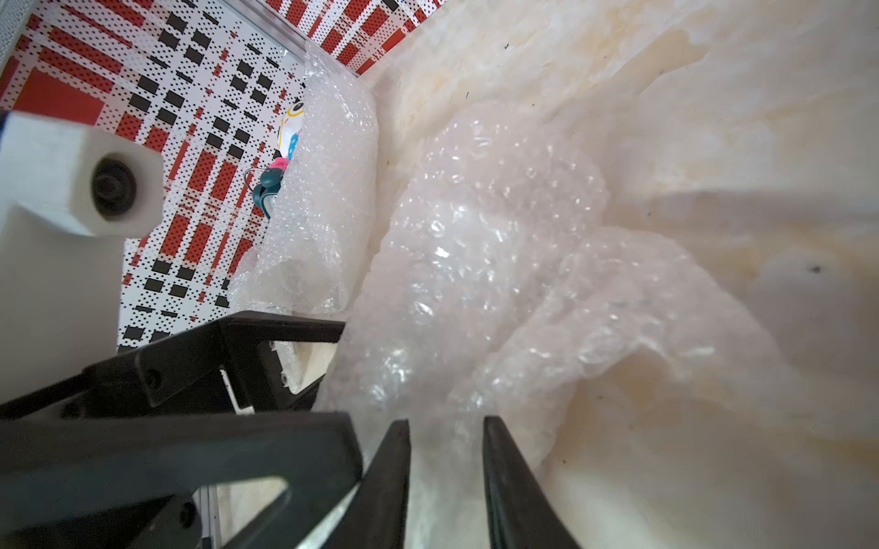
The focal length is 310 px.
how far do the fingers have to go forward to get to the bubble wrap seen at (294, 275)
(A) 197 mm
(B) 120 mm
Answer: (A)
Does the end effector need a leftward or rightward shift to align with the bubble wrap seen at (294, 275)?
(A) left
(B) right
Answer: (A)
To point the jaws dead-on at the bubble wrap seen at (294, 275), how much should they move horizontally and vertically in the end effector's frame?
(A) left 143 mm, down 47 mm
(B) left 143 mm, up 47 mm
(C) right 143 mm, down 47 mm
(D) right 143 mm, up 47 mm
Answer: (A)
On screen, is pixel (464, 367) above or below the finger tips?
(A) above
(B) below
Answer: (A)
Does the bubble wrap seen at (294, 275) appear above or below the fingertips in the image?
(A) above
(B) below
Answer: (A)
